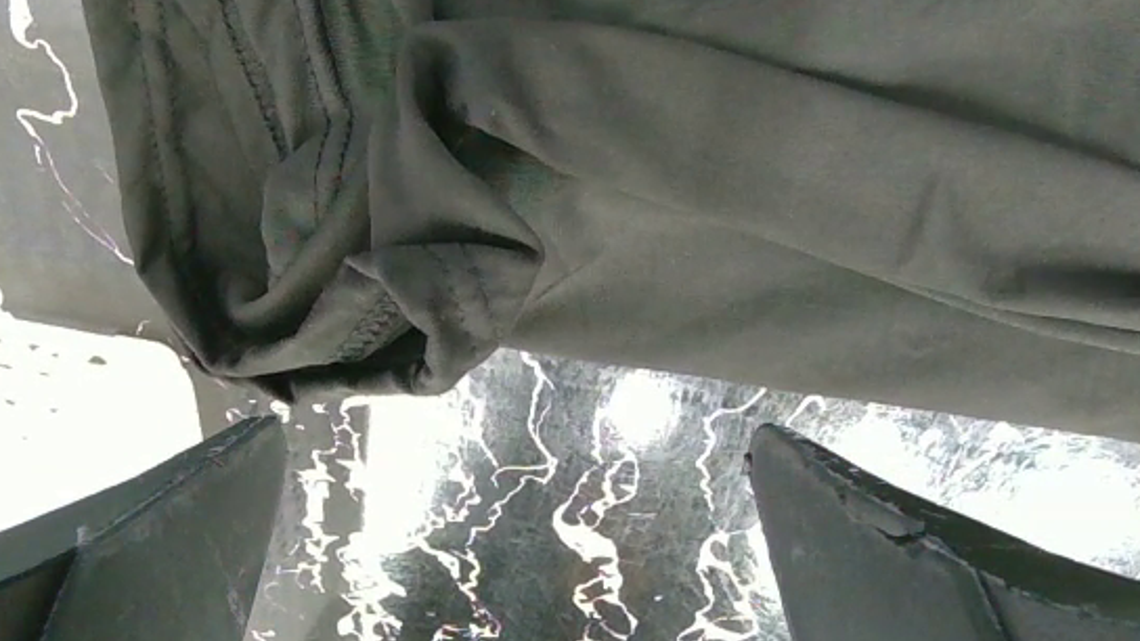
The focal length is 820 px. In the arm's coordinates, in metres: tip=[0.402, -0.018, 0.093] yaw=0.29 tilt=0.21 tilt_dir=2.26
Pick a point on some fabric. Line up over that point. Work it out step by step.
Fabric: at (784, 103)
Spot straight below the gripper: (544, 237)
Error right in the picture ≈ 0.050 m
Error up in the picture ≈ 0.038 m
Picture right, in the arm's axes = (cos(yaw), sin(yaw)) = (cos(0.29), sin(0.29)) = (0.958, 0.286)
Picture up, in the arm's axes = (-sin(yaw), cos(yaw)) = (-0.286, 0.958)
Move = error right × picture right + error up × picture up = 0.050 × (0.958, 0.286) + 0.038 × (-0.286, 0.958) = (0.037, 0.051) m
New position = tip + move = (0.402, -0.018) + (0.037, 0.051) = (0.439, 0.033) m
Length of the move = √(0.037² + 0.051²) = 0.063 m
Lined up before the move (within 0.02 m)? 0.063 ≥ 0.02, so no
